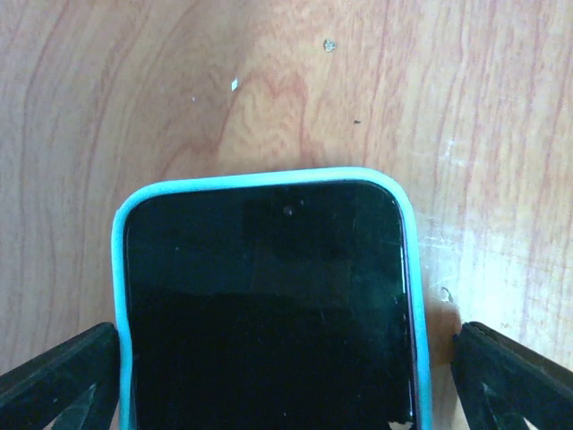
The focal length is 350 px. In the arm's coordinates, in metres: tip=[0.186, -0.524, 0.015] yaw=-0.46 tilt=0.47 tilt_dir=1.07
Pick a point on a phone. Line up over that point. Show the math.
Phone: at (269, 305)
Spot straight below the gripper: (288, 344)
Offset right in the image ≈ -0.005 m
Offset up in the image ≈ 0.012 m
Image right, in the arm's axes = (cos(yaw), sin(yaw)) = (cos(-0.46), sin(-0.46)) = (0.896, -0.444)
Image up, in the arm's axes = (-sin(yaw), cos(yaw)) = (0.444, 0.896)
Move = offset right * image right + offset up * image up = -0.005 * (0.896, -0.444) + 0.012 * (0.444, 0.896) = (0.001, 0.013) m
Target = tip + move = (0.186, -0.524) + (0.001, 0.013) = (0.187, -0.511) m
Distance to move = sqrt(0.001^2 + 0.013^2) = 0.013 m
Lined up already (within 0.02 m)? 0.013 < 0.02, so yes
